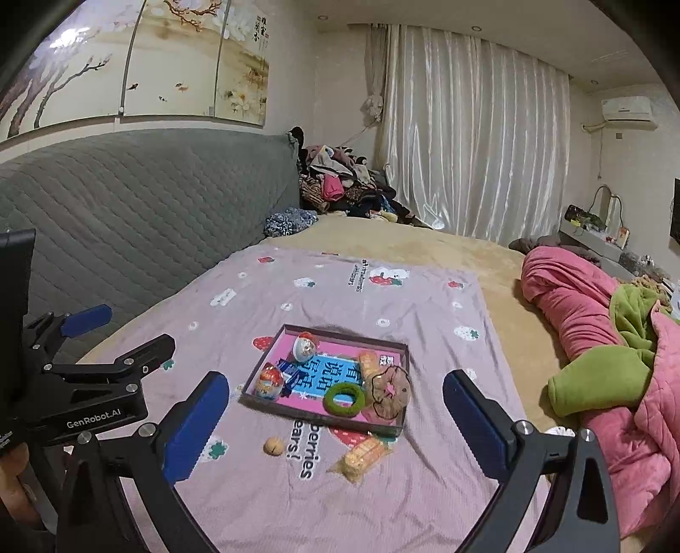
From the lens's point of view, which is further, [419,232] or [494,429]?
[419,232]

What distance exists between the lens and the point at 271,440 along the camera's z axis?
0.372 meters

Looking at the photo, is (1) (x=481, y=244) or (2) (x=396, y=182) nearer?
(1) (x=481, y=244)

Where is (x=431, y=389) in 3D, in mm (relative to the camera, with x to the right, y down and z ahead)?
(198, 194, 503)

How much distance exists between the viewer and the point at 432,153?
2.167 metres

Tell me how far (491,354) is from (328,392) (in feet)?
1.425

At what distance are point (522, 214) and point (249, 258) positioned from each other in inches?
111.78

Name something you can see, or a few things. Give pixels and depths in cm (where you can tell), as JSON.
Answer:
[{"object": "orange snack packet", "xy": [367, 363], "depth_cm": 53.7}, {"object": "toy egg", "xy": [304, 346], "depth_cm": 55.5}, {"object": "tan scrunchie", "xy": [388, 394], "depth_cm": 45.2}, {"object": "walnut", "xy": [272, 446], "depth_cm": 36.4}, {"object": "green ring", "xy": [343, 397]}, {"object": "lilac strawberry-print blanket", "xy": [381, 502], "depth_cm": 29.4}]

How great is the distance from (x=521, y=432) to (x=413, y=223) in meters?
2.423

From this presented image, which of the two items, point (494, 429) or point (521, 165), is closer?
point (494, 429)

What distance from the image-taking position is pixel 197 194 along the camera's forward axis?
2.928ft

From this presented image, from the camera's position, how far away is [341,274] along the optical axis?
938 millimetres

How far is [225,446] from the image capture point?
14.35 inches

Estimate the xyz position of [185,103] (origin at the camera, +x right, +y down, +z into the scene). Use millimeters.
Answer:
(-739, -941, 837)

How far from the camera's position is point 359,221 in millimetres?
1694

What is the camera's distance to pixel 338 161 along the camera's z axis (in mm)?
2002

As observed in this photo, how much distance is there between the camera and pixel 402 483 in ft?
1.052

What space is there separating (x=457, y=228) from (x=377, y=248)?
5.485ft
